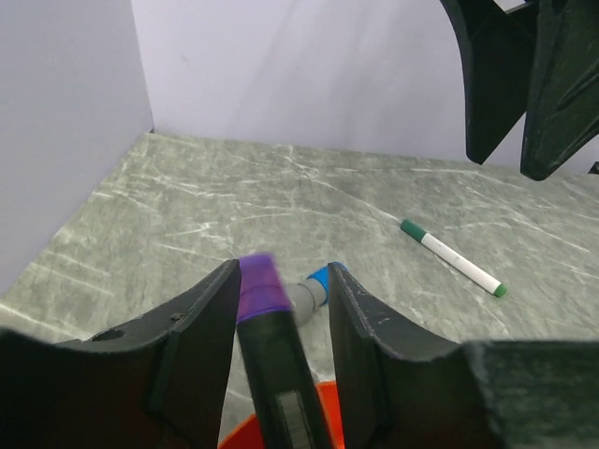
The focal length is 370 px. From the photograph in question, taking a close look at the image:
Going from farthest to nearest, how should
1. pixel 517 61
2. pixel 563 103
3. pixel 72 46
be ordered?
pixel 72 46 → pixel 517 61 → pixel 563 103

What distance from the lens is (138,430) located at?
0.06 m

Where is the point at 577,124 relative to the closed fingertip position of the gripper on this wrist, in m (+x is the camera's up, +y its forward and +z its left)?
(0.067, 0.025, -0.140)

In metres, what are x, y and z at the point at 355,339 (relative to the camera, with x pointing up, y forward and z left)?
(-0.025, 0.082, -0.013)

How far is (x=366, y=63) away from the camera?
499mm

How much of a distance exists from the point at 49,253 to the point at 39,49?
0.608 ft

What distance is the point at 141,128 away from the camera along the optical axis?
0.54 meters

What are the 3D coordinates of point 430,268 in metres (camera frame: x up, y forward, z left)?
(-0.042, 0.363, -0.132)

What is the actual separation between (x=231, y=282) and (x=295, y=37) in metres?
0.45

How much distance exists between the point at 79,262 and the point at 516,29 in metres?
0.38

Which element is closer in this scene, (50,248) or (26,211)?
(26,211)

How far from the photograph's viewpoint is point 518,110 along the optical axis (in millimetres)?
233

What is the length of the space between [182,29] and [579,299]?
0.56 m

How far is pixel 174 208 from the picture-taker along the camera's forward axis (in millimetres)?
407

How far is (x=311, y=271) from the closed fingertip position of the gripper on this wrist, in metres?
0.20

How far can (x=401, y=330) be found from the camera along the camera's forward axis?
0.08 meters

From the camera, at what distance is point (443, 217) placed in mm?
432

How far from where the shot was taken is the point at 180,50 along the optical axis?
0.50m

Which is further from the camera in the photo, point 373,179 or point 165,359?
point 373,179

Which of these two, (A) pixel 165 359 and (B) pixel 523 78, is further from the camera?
(B) pixel 523 78

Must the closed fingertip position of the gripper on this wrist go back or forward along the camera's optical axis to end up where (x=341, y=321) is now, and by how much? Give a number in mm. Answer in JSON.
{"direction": "back", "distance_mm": 44}

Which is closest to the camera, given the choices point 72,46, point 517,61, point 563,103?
point 563,103

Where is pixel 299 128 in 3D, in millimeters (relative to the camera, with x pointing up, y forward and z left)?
(150, 559, -1)

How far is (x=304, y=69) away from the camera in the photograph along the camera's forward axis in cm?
50.8

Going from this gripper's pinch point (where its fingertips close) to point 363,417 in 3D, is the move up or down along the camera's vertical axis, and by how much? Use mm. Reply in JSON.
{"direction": "down", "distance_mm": 21}

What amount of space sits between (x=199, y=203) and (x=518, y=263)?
35.1 centimetres

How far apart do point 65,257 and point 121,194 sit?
0.11 metres
